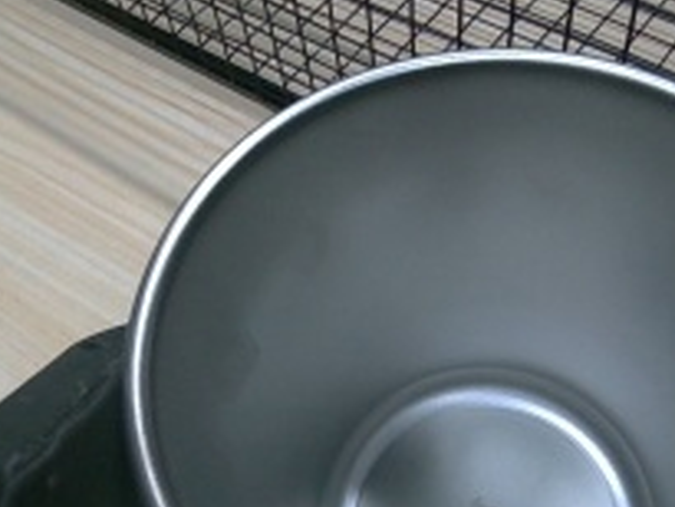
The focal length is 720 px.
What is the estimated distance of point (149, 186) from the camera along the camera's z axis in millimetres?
236

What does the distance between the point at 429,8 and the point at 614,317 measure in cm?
19.1

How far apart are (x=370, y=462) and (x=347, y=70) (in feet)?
0.538

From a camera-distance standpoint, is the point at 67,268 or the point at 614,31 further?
the point at 614,31

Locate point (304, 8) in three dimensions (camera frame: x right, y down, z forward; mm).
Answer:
(-11, -90, 273)

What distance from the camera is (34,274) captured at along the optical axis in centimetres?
22.2

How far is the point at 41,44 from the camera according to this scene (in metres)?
0.287

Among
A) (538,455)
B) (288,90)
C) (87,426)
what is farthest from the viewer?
(288,90)

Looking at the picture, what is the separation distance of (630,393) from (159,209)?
0.163m

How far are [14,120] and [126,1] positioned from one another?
65 mm

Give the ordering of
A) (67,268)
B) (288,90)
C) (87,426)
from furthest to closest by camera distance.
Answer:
(288,90) > (67,268) > (87,426)

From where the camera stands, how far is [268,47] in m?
0.263

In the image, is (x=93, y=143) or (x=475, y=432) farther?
(x=93, y=143)

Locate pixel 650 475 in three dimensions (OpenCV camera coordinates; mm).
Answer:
(48, 34, 103)

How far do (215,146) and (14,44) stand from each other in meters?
0.102

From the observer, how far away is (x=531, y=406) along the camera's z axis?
0.119m

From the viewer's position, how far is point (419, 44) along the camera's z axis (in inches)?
10.07

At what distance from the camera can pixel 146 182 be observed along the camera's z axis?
0.237 m

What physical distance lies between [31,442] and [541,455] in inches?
3.14

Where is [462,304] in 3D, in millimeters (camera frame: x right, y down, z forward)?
(20, 8, 114)

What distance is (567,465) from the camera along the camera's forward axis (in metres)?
0.112

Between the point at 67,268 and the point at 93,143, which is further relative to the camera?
the point at 93,143

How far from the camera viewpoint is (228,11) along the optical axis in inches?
10.97
